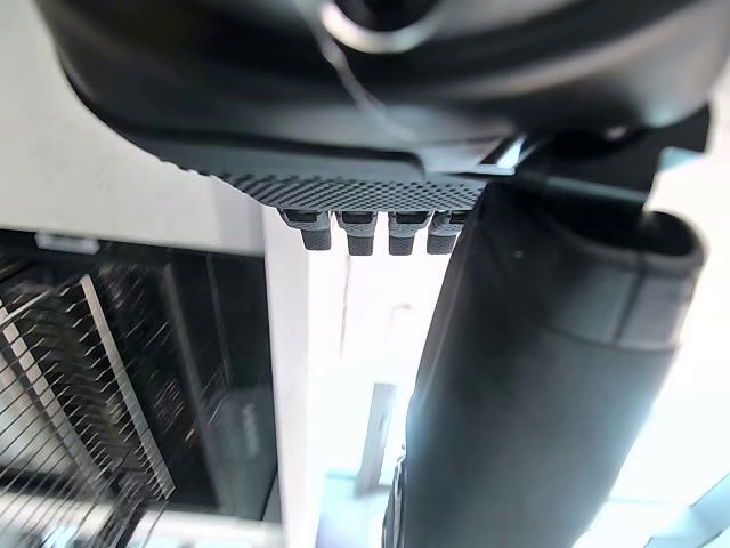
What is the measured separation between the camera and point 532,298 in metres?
0.045

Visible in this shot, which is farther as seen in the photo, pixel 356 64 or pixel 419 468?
pixel 419 468

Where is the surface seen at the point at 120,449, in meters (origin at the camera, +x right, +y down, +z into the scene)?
(-0.425, 0.255, 0.554)

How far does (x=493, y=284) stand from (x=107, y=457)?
0.748 metres

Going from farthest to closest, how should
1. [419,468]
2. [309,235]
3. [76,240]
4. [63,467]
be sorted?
1. [63,467]
2. [76,240]
3. [309,235]
4. [419,468]

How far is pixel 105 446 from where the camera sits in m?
0.550

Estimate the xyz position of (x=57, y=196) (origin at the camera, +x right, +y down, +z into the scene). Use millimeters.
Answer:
(-306, -90, 319)

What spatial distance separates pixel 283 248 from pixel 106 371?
35.9 cm

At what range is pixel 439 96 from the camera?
42 millimetres

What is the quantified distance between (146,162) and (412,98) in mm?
345

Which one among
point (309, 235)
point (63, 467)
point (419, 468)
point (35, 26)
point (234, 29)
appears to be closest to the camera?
point (234, 29)

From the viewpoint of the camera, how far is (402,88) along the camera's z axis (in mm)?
42

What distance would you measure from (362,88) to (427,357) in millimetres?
46

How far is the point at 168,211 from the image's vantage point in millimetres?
326

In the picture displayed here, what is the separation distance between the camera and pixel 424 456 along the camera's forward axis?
6.2 cm

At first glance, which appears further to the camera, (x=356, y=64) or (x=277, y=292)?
(x=277, y=292)

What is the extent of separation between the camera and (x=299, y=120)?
47 millimetres

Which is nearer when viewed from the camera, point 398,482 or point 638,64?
point 638,64

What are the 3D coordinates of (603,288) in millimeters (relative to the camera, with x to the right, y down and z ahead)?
(26, 0, 40)

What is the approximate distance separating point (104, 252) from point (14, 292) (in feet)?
0.420

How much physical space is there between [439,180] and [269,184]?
0.037 m

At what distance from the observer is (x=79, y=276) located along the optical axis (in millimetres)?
374

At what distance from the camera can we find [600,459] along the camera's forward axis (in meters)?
0.049
